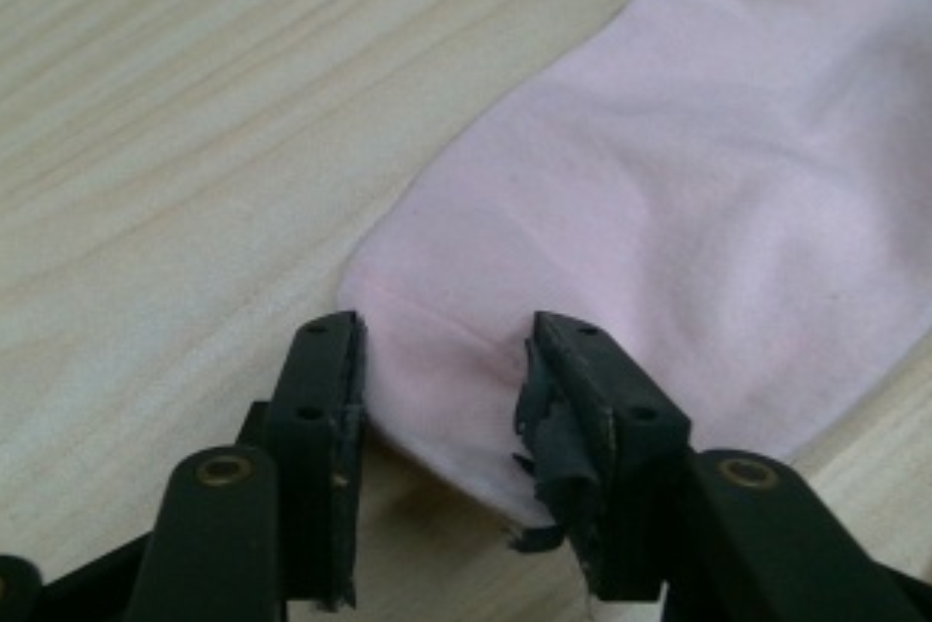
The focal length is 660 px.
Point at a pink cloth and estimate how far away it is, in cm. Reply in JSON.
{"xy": [734, 191], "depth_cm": 11.9}
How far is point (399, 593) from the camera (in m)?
0.106
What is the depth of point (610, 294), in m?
0.101
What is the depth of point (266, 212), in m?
0.126
